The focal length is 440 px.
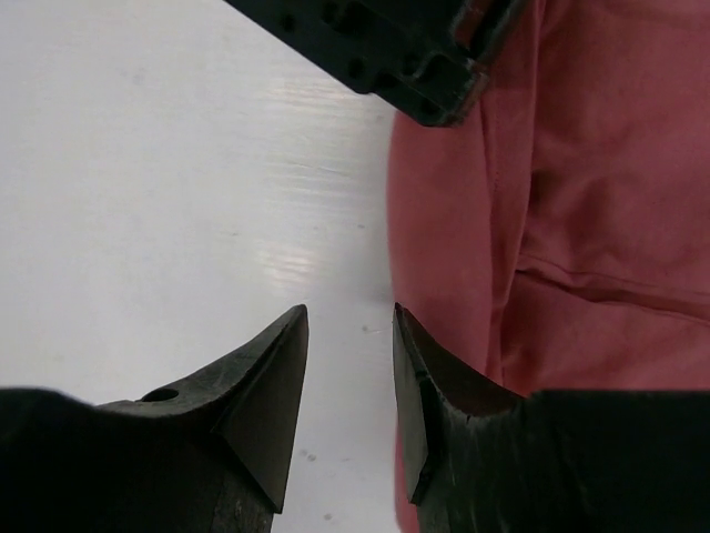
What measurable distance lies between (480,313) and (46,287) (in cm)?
25.0

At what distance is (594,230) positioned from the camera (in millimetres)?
176

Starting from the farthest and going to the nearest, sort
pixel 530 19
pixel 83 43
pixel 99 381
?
pixel 99 381 → pixel 83 43 → pixel 530 19

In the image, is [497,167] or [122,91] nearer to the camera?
[497,167]

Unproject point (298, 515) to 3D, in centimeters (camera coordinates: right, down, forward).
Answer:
(-3.8, 14.8, 25.5)

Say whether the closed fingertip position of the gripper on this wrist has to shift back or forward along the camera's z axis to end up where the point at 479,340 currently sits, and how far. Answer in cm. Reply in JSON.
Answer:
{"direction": "forward", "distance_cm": 3.2}

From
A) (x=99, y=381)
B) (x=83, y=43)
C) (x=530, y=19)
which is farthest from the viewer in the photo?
(x=99, y=381)

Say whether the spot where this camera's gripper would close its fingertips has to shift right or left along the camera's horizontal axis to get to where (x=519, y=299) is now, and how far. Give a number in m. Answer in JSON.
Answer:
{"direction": "right", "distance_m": 0.072}

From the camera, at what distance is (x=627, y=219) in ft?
0.565

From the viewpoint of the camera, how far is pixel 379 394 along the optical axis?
0.224 m

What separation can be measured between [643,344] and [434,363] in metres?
0.130

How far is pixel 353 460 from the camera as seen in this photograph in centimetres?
23.7

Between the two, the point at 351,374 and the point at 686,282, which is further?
the point at 351,374

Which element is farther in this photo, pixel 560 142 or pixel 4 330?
pixel 4 330

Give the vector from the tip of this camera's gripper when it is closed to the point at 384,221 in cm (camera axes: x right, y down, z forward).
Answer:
(1.5, -3.8, 5.3)

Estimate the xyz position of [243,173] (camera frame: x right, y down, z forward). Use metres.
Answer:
(-0.059, -0.044, 0.212)

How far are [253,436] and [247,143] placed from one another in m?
0.158

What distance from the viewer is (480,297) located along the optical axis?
0.179 metres

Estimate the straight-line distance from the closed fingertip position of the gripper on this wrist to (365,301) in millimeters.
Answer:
65

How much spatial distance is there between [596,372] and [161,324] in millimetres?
222

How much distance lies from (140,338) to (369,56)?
0.224 meters

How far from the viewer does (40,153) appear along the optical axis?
23.6cm

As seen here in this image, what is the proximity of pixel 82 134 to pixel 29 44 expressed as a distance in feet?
0.164

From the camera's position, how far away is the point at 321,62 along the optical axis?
0.098 meters

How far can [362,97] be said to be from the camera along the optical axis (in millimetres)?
192

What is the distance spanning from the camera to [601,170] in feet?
0.555

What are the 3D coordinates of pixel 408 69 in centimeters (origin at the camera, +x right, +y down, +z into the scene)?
(0.9, -3.9, 8.6)
